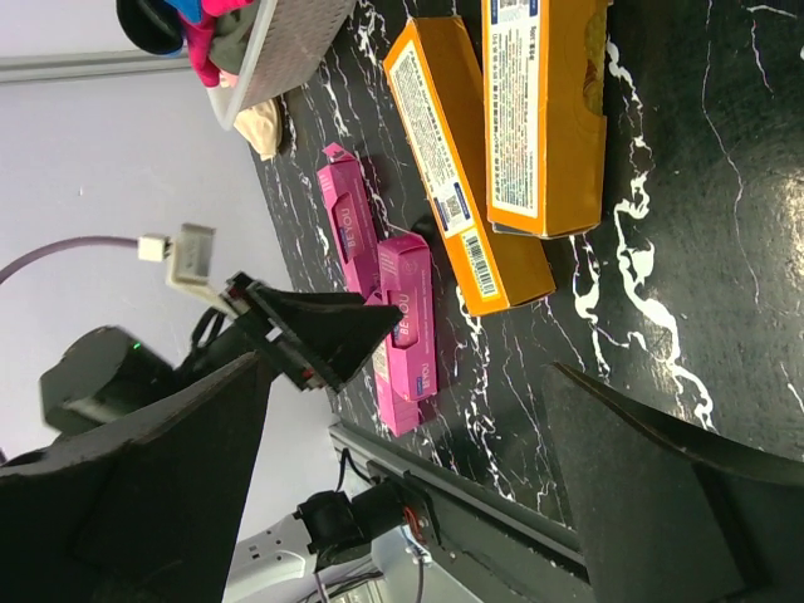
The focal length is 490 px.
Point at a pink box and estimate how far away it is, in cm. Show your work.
Pixel: (339, 179)
Edge pixels: (332, 145), (368, 295)
Size in the image = √((368 − 332)² + (295 − 145)²) = 154 px
Real size ≈ 16.0 cm
Distance from the camera = focal length × real size / size in the image = 490 × 16.0 / 154 = 50.9 cm
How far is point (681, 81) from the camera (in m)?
0.210
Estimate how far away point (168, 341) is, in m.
0.854
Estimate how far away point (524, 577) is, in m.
0.460
